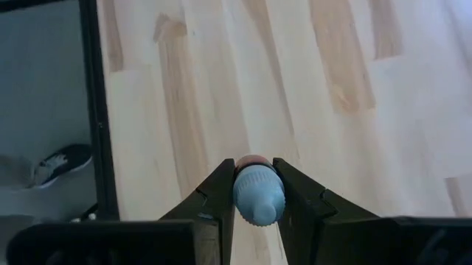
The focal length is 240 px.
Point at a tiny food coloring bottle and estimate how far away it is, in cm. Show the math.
Location: (257, 193)
Edges: (233, 190), (284, 190)
Apparent size = 284 - 233 = 51 px
Actual size ≈ 1.6 cm
Depth = focal length × actual size / apparent size = 240 × 1.6 / 51 = 7.5 cm
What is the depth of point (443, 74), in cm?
24.2
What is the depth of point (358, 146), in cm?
23.6
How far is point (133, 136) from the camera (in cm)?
25.0
